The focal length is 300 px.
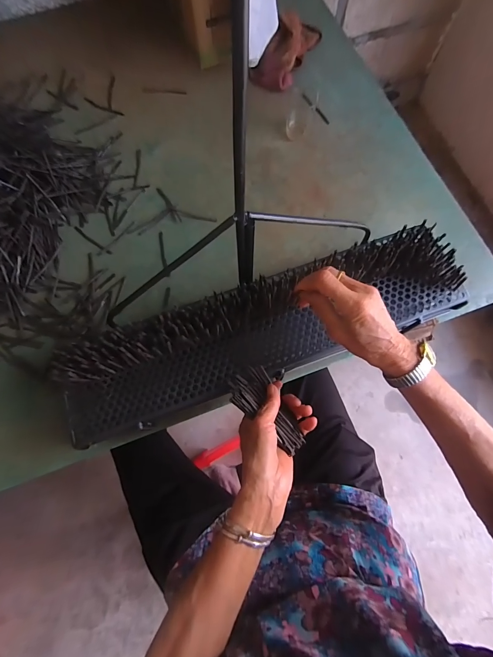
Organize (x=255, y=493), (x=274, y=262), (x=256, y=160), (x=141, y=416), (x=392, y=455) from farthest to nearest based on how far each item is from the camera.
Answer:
(x=392, y=455) > (x=256, y=160) > (x=274, y=262) > (x=141, y=416) > (x=255, y=493)

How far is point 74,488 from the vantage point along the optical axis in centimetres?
107.5

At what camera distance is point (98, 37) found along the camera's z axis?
2.302 feet

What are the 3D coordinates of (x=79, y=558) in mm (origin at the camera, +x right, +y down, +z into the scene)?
(-541, 744, 975)

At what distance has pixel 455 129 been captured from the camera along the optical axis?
4.489ft

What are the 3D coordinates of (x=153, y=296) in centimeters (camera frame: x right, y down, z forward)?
(-17.2, -6.0, 55.5)

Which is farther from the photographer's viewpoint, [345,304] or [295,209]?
[295,209]

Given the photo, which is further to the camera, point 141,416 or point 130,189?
point 130,189

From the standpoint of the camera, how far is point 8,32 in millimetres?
678

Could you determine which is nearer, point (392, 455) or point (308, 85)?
point (308, 85)

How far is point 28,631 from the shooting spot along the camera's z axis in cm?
95.4

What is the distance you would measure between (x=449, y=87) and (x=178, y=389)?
1748 mm

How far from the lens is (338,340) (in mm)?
344

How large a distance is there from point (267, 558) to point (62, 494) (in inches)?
39.65

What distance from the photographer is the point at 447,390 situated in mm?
337

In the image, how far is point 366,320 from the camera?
0.32 metres

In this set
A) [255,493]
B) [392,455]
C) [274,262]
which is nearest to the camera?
[255,493]

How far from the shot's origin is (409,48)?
1.18 meters

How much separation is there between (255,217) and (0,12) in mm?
959

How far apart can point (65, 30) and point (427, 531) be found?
172.5 cm

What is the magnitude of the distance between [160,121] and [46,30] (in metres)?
0.34

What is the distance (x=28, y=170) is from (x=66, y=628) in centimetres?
126.3

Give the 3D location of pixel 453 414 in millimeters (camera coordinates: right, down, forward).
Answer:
(226, 94, 330)
